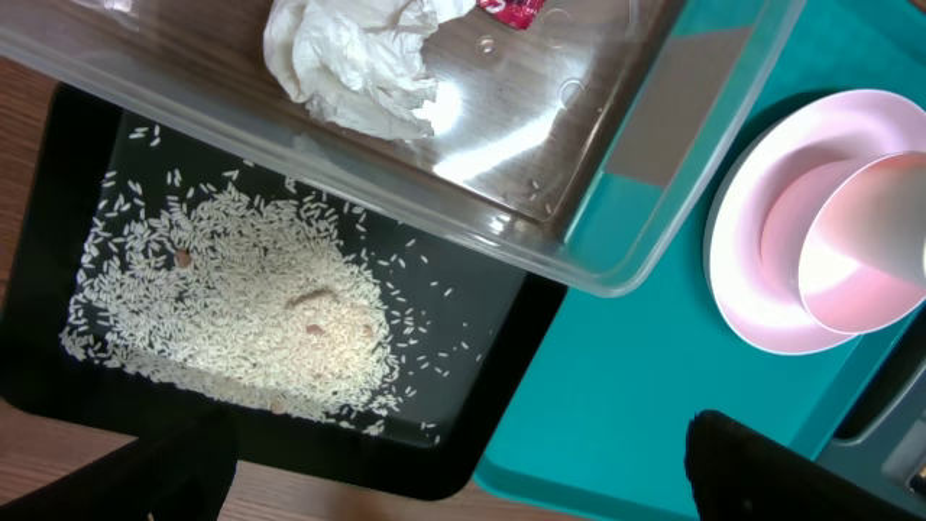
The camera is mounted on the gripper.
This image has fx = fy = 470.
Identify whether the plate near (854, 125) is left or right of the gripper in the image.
right
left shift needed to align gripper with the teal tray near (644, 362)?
no
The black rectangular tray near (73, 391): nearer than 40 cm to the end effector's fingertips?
yes
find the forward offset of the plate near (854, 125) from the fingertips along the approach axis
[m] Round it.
around 0.24 m
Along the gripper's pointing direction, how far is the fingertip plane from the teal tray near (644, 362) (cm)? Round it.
around 21 cm
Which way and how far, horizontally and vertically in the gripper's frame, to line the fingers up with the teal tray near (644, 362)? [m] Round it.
0.13 m right; 0.15 m down
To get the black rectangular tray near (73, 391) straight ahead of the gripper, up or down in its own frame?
down
